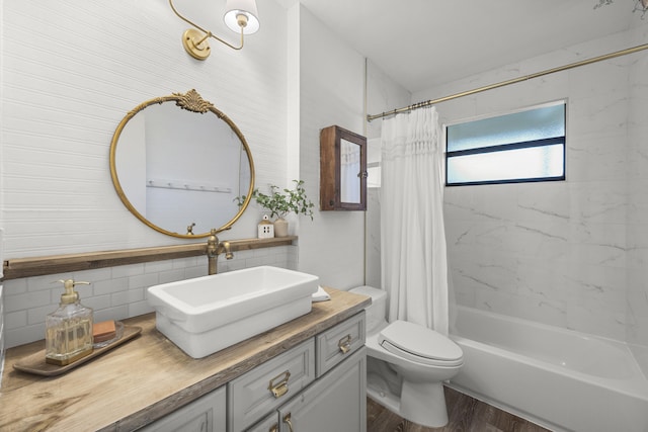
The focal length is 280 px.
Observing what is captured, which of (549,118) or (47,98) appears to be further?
(549,118)

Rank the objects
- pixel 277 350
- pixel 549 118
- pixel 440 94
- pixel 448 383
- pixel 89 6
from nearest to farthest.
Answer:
pixel 277 350
pixel 89 6
pixel 448 383
pixel 549 118
pixel 440 94

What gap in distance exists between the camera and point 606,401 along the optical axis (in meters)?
1.43

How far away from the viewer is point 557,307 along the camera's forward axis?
221 cm

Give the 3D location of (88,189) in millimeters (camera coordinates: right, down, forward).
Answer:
(-871, -97, 1021)

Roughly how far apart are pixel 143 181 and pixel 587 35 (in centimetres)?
306

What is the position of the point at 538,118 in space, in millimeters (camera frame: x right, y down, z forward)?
(1838, -834, 2367)

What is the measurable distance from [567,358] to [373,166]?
6.86 ft

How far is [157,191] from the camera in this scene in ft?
3.92

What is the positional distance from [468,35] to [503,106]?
744 mm

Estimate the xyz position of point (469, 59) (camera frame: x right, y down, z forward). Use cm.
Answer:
(122, -132, 232)

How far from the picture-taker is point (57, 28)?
96 cm

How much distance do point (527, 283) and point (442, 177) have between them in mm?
1197

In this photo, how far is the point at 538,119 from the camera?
2367 mm

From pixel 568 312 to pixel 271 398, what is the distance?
247cm

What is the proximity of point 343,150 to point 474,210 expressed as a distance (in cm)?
151

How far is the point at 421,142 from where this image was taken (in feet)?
6.55

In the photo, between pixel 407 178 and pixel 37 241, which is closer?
pixel 37 241

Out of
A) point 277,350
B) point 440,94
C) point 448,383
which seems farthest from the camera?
point 440,94

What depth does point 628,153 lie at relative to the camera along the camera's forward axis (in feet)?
6.38

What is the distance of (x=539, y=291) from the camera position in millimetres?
2283

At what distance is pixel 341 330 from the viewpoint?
3.71ft

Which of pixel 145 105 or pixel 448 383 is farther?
pixel 448 383
